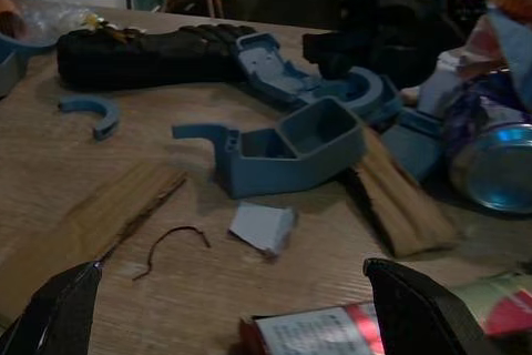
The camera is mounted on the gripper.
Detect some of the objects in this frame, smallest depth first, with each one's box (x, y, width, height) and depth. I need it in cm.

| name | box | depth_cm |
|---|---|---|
| cardboard piece | [352, 128, 106, 129] | 27.8 |
| small white paper piece | [229, 202, 68, 54] | 28.3 |
| blue plastic part | [173, 98, 193, 101] | 33.4 |
| blue plastic part | [381, 109, 62, 73] | 33.5 |
| blue plastic part | [235, 33, 166, 89] | 35.8 |
| blue plastic part | [59, 95, 61, 46] | 38.3 |

